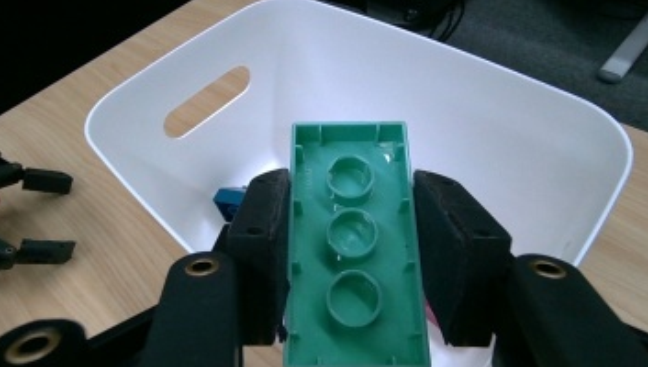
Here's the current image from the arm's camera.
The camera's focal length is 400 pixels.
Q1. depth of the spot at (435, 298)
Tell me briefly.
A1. The z-distance from the camera to the spot at (435, 298) is 85 mm.

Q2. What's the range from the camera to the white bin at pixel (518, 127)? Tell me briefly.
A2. In camera coordinates, the white bin at pixel (518, 127) has a depth of 232 mm.

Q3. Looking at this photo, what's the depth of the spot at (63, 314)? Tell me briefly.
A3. The camera is separated from the spot at (63, 314) by 321 mm.

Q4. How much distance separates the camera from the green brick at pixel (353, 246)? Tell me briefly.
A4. In camera coordinates, the green brick at pixel (353, 246) has a depth of 97 mm.

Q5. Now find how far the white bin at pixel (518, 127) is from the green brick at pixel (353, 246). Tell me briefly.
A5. The green brick at pixel (353, 246) and the white bin at pixel (518, 127) are 178 mm apart.

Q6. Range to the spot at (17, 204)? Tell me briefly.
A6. The spot at (17, 204) sits 400 mm from the camera.

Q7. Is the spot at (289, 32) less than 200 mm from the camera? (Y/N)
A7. N

